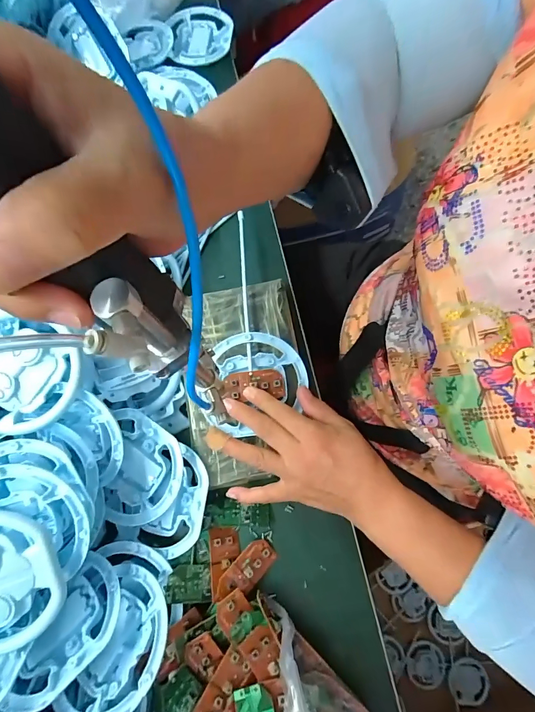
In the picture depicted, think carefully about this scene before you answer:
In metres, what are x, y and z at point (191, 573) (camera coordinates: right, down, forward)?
(-0.068, 0.196, 0.330)

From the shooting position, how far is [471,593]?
0.268 meters

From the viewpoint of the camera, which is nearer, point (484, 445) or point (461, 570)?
point (484, 445)

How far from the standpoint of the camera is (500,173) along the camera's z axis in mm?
192

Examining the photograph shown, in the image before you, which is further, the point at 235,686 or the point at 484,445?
the point at 235,686

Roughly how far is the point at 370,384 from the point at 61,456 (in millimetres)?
318

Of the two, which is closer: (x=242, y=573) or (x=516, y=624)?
(x=516, y=624)

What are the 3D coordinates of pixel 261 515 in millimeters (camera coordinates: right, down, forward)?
(-6, 156, 358)

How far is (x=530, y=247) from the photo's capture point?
18.6 cm

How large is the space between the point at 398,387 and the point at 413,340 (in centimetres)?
5.3

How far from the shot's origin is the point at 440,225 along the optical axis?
0.223 m

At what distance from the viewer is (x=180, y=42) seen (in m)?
0.528

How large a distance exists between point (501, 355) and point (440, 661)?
1.102 meters

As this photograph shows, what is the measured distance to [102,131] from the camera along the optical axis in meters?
0.110

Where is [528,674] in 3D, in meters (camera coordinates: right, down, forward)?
(0.177, 0.216, 0.248)

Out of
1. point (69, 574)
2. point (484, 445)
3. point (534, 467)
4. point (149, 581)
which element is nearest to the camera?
point (534, 467)

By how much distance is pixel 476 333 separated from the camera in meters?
0.213

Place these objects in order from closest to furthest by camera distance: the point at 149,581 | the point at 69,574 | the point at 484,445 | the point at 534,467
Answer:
the point at 534,467 < the point at 484,445 < the point at 69,574 < the point at 149,581

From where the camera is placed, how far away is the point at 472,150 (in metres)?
0.206

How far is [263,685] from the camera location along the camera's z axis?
0.294 m

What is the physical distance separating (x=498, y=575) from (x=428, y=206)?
265 mm

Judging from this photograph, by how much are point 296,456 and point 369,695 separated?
0.224 meters

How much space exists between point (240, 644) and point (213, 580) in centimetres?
5.4
